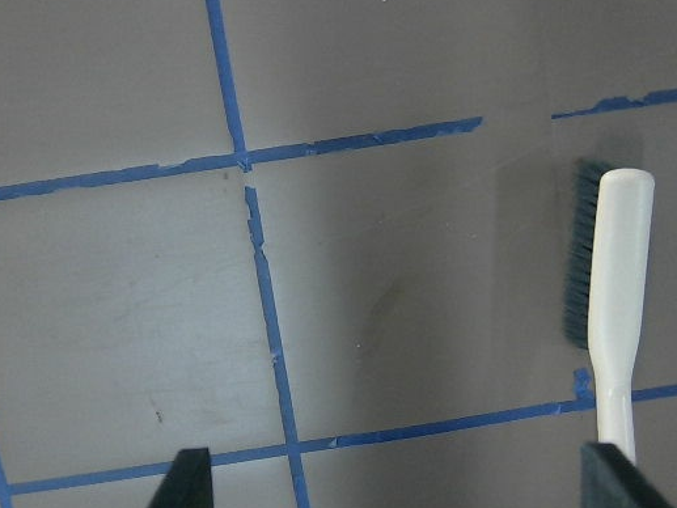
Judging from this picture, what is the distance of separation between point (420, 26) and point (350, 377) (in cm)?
27.7

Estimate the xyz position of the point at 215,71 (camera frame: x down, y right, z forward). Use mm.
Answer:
(-135, -91, 448)

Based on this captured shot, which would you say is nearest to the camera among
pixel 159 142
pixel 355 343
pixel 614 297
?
pixel 614 297

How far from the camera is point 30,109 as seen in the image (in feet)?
1.476

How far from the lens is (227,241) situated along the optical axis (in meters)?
0.471

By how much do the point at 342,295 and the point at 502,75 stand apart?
0.207 m

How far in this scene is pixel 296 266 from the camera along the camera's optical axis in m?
0.475

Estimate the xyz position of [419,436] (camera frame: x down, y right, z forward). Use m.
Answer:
(0.150, 0.067, 0.502)

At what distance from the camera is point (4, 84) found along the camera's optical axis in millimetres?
446

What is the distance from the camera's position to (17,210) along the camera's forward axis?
46.2 cm

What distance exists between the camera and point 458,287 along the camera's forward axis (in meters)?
0.481

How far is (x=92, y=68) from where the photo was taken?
44.6cm

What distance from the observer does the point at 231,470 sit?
1.651 ft

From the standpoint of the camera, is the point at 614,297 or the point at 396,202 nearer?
the point at 614,297

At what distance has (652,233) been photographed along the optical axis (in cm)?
47.7

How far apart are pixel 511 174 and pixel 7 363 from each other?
42.1cm

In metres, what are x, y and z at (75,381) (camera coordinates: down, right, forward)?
(0.101, -0.209, 0.487)

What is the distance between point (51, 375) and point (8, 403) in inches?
1.70

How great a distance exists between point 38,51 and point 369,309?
12.32 inches

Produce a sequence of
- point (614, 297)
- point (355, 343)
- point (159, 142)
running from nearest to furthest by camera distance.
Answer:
point (614, 297) < point (159, 142) < point (355, 343)

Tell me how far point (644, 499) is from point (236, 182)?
1.264ft

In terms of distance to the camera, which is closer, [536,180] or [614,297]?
[614,297]

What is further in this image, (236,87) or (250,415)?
(250,415)
